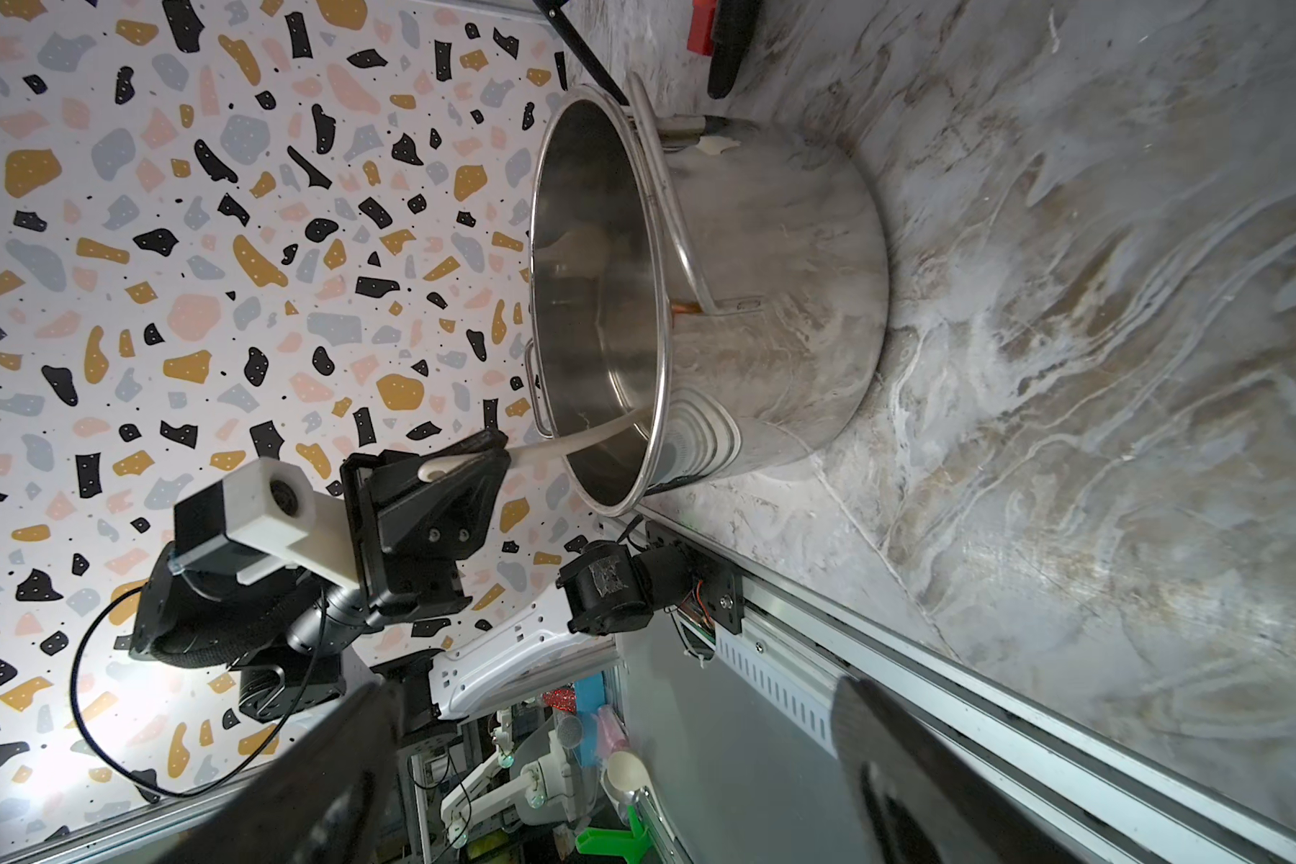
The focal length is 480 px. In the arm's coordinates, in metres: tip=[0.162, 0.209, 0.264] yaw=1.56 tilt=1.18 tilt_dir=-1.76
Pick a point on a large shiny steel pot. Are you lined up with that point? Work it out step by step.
Large shiny steel pot: at (757, 271)
Where the gripper would land if it went straight down: (1224, 492)
Gap right in the picture ≈ -0.153 m
Gap up in the picture ≈ 0.074 m
Picture right, in the arm's axes = (cos(yaw), sin(yaw)) = (cos(1.56), sin(1.56)) = (0.011, 1.000)
Picture up, in the arm's axes = (-sin(yaw), cos(yaw)) = (-1.000, 0.011)
Move = gap right × picture right + gap up × picture up = -0.153 × (0.011, 1.000) + 0.074 × (-1.000, 0.011) = (-0.076, -0.152) m
New position = tip + move = (0.162, 0.209) + (-0.076, -0.152) = (0.086, 0.057) m
Length of the move = √((-0.076)² + (-0.152)²) = 0.170 m
Lined up (within 0.02 m)? 0.170 ≥ 0.02, so no
